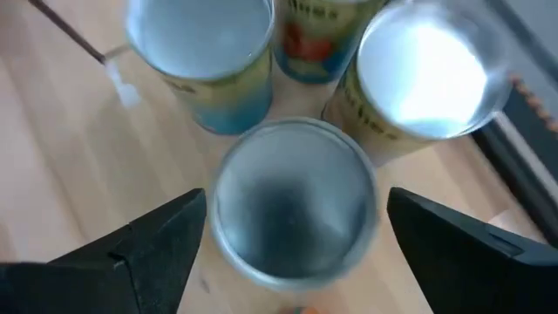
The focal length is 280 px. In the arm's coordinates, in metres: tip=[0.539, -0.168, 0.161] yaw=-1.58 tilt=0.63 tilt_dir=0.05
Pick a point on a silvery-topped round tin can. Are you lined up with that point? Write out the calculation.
Silvery-topped round tin can: pixel (292, 205)
Going straight down, the gripper lands at: (306, 206)
Error right in the image ~ -0.005 m
Error up in the image ~ 0.001 m
Image right, in the arm's axes = (cos(yaw), sin(yaw)) = (cos(-1.58), sin(-1.58)) = (-0.009, -1.000)
Image up, in the arm's axes = (-sin(yaw), cos(yaw)) = (1.000, -0.009)
Move = error right * image right + error up * image up = -0.005 * (-0.009, -1.000) + 0.001 * (1.000, -0.009) = (0.001, 0.005) m
New position = tip + move = (0.539, -0.168) + (0.001, 0.005) = (0.540, -0.163) m
Length of the move = sqrt(0.001**2 + 0.005**2) = 0.005 m
Lined up (within 0.02 m)? 0.005 < 0.02, so yes
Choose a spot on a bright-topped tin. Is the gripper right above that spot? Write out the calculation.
Bright-topped tin: pixel (422, 74)
Going straight down, the gripper lands at: (306, 206)
Error right in the image ~ 0.051 m
Error up in the image ~ 0.056 m
Image right, in the arm's axes = (cos(yaw), sin(yaw)) = (cos(-1.58), sin(-1.58)) = (-0.009, -1.000)
Image up, in the arm's axes = (-sin(yaw), cos(yaw)) = (1.000, -0.009)
Move = error right * image right + error up * image up = 0.051 * (-0.009, -1.000) + 0.056 * (1.000, -0.009) = (0.056, -0.052) m
New position = tip + move = (0.539, -0.168) + (0.056, -0.052) = (0.595, -0.220) m
Length of the move = sqrt(0.056**2 + (-0.052)**2) = 0.076 m
Lined up (within 0.02 m)? 0.076 >= 0.02, so no
